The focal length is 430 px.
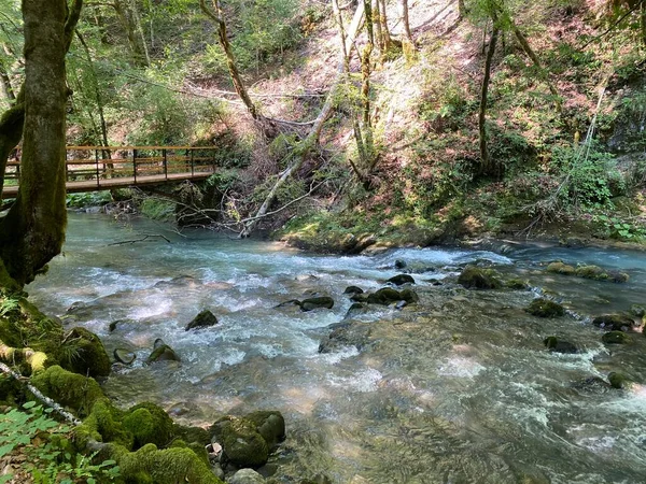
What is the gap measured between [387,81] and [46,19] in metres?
11.7

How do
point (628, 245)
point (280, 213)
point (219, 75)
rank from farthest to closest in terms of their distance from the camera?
point (219, 75) > point (280, 213) > point (628, 245)

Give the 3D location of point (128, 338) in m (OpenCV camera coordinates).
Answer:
(-3.09, 1.53, 6.81)

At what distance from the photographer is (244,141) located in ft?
57.3

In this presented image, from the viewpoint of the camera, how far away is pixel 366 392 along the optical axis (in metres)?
5.17

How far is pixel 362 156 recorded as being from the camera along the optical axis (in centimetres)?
1399

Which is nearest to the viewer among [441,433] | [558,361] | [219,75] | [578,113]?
[441,433]

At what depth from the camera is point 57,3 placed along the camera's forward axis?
529 cm

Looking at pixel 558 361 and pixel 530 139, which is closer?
pixel 558 361

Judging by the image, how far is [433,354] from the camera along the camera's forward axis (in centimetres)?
609

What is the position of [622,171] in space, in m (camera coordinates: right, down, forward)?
(8.43, -1.98, 12.05)

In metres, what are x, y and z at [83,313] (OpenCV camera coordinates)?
(-4.38, 1.31, 7.84)

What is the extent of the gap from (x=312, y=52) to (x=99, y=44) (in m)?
9.76

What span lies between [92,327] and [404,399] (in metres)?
5.33

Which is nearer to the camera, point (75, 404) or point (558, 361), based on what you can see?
point (75, 404)

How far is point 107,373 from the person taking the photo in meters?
5.52

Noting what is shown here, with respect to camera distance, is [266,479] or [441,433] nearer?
[266,479]

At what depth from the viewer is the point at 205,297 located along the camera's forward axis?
29.2 feet

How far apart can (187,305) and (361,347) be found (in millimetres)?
3796

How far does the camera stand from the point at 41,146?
545 centimetres

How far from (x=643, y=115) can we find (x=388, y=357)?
11.7 metres

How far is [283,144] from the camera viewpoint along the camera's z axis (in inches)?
602

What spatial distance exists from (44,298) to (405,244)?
29.6 feet
